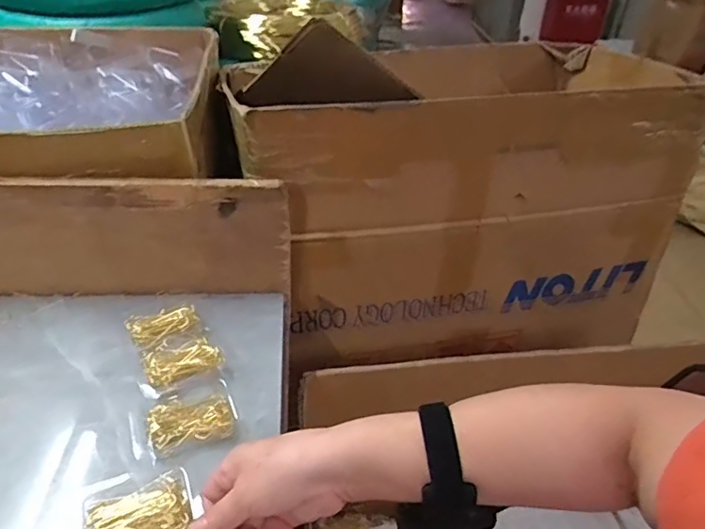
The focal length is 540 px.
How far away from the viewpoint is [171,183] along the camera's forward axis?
22.10 inches

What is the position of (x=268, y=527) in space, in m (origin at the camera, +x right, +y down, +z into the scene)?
(-0.061, 0.191, 0.384)

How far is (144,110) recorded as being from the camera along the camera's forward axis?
707mm

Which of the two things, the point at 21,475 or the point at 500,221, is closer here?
the point at 21,475

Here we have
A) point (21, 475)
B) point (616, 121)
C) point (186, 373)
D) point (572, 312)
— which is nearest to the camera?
point (21, 475)

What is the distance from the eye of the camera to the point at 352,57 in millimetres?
585

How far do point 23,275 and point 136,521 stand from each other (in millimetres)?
358

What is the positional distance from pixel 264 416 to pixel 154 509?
12.8 cm

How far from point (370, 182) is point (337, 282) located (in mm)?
142

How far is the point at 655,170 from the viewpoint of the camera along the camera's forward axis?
0.757 meters

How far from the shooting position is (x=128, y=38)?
81.0 cm

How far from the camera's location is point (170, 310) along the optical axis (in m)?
0.595

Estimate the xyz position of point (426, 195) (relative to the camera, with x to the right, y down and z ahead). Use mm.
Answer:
(91, -85, 680)

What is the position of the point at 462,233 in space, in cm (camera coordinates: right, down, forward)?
(14.0, -3.8, 69.9)

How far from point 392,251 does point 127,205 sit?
0.317 metres

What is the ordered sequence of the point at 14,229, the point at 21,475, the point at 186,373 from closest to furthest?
the point at 21,475, the point at 186,373, the point at 14,229

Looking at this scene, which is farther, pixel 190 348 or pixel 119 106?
pixel 119 106

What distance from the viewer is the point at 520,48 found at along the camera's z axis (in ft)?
3.216

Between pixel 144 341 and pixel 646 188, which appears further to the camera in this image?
pixel 646 188

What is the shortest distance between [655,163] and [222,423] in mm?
650

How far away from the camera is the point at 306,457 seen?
355 mm

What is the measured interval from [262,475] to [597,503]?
0.219 m

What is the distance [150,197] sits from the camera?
0.561 metres
